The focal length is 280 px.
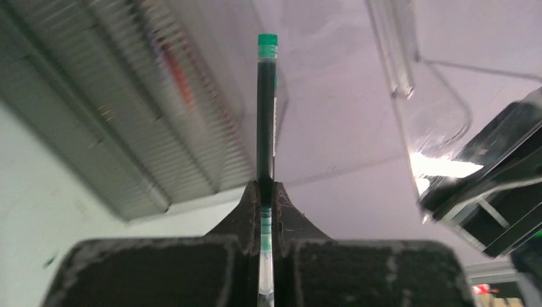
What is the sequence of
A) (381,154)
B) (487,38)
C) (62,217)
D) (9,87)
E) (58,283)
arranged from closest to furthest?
(58,283), (9,87), (62,217), (487,38), (381,154)

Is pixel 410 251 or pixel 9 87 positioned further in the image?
pixel 9 87

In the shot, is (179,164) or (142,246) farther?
(179,164)

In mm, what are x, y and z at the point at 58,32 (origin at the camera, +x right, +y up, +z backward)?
(-131, 75, -167)

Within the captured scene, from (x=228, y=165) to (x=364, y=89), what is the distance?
35.9 centimetres

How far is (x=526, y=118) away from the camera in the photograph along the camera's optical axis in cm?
19.3

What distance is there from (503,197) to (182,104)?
234 millimetres

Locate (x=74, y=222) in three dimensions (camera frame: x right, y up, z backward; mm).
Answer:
(-166, -57, -227)

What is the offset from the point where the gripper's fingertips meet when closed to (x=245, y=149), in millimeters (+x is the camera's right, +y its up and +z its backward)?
(-20, 21, -77)

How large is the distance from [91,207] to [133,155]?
0.070 m

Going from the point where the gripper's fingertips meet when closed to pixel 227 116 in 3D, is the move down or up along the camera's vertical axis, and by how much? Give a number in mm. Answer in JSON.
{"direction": "up", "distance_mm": 46}

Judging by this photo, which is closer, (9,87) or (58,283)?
(58,283)

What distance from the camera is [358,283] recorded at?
3.1 cm

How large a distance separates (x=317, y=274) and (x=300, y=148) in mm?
569

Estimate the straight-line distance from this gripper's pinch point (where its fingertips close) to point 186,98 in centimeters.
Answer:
9.7

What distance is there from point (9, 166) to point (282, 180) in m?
0.495

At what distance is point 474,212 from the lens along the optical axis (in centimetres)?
18.2

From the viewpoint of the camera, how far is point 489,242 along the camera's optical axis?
0.631 feet

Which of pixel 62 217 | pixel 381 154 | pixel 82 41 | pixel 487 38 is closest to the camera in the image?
pixel 82 41

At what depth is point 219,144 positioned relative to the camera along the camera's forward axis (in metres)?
0.222

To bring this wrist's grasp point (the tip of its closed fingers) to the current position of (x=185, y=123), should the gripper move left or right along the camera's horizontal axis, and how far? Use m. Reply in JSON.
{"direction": "left", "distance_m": 0.065}

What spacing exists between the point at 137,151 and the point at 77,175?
0.221 feet

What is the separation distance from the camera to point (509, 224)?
0.188 m

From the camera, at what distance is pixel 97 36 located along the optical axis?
168 mm

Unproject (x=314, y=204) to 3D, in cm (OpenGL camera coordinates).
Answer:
(10.3, -12.2, -66.7)

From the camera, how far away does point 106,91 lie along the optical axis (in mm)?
190

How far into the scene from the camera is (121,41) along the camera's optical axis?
0.564 feet
